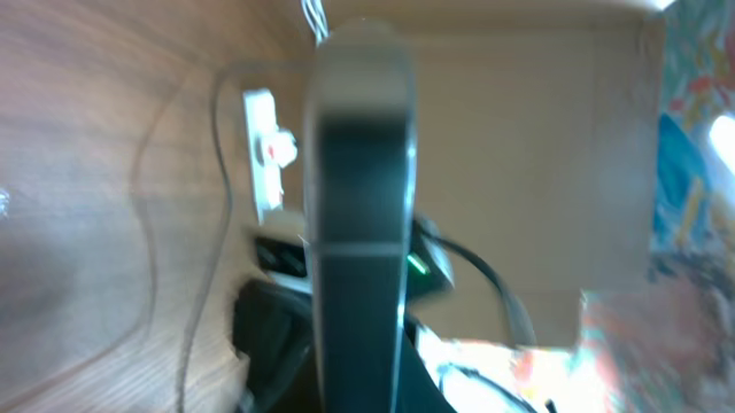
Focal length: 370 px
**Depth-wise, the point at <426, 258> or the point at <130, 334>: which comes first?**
The point at <426, 258> is the nearer one.

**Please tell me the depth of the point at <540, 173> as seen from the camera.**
Around 89.7 cm.

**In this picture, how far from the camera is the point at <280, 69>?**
Maybe 65.8 cm.

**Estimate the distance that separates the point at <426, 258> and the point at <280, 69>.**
About 50.5 cm apart.

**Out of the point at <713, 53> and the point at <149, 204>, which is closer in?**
I'd say the point at <149, 204>.

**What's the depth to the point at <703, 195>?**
215.3 cm from the camera.

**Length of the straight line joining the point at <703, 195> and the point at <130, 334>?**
Straight line: 284.1 cm.

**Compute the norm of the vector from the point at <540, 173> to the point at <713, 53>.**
Somewhere around 212.4 cm.

